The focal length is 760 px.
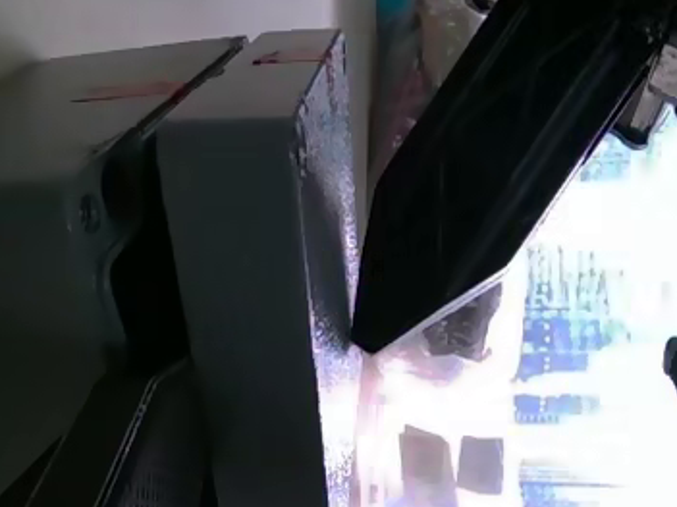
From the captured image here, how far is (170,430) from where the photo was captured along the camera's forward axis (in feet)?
0.264

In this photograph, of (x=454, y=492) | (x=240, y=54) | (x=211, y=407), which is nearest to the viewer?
(x=211, y=407)

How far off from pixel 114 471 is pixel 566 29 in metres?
0.093

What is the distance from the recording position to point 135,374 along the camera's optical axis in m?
0.084

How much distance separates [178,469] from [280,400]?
0.050ft

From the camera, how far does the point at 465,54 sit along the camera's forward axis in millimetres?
126

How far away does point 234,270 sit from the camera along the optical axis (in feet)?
0.278

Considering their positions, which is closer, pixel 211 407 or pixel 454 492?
pixel 211 407

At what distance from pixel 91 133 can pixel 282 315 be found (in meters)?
0.031

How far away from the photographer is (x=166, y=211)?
0.083 m

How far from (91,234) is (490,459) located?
553mm

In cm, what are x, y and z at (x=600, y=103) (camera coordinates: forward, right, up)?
(11.6, 3.9, 2.3)

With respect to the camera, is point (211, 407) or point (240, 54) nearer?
point (211, 407)

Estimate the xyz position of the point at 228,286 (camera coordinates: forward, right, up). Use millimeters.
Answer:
(85, -13, -4)

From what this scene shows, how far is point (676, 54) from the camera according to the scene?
0.125 m

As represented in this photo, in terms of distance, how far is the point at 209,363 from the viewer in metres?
0.089

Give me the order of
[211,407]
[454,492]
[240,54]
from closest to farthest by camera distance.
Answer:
[211,407], [240,54], [454,492]

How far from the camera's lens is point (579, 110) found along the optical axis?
4.55 inches

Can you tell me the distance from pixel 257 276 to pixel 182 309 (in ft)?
0.043

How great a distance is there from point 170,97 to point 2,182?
2.9 cm

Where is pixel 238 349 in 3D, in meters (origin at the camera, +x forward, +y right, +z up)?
(0.088, -0.012, -0.011)

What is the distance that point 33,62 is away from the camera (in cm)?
14.2
